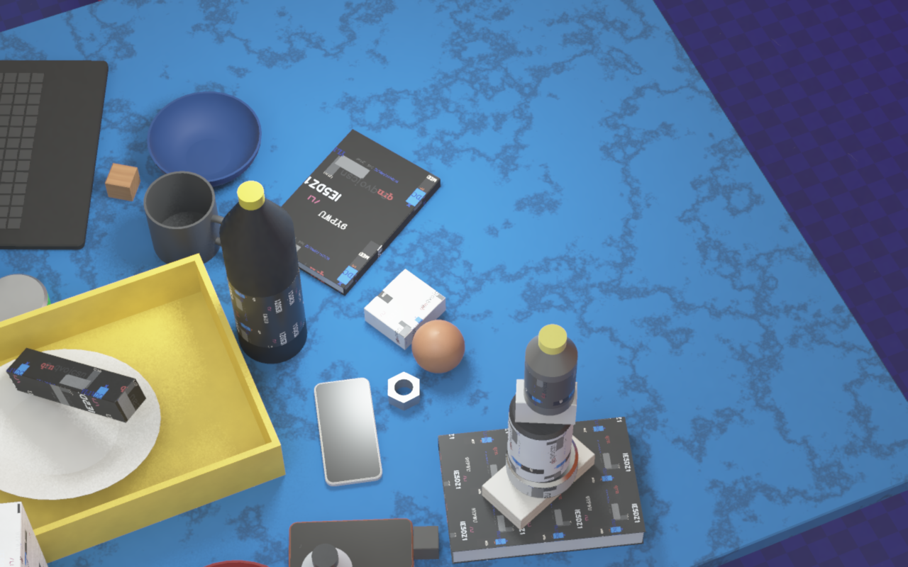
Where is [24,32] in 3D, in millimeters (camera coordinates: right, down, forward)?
(-608, -356, 2835)

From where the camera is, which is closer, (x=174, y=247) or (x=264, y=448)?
(x=264, y=448)

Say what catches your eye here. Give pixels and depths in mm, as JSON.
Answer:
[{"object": "nut", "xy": [401, 383], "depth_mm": 2501}, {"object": "box", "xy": [404, 308], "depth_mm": 2539}]

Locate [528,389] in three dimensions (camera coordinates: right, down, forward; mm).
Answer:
(81, 116, 2182)

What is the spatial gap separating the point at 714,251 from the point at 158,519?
798mm

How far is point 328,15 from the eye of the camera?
2.848 meters

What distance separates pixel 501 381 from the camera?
251.4 centimetres

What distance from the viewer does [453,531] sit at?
93.08 inches

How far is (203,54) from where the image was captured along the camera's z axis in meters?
2.809

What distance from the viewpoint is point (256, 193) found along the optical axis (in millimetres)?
2294

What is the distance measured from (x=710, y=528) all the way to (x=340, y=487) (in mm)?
449

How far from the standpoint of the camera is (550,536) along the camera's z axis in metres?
2.359

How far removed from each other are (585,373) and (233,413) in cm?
44.3

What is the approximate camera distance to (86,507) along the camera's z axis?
241.8 centimetres

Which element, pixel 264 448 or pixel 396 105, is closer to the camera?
pixel 264 448

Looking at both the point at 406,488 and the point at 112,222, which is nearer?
the point at 406,488

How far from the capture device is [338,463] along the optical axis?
8.015ft

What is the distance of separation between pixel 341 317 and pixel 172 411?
249 millimetres
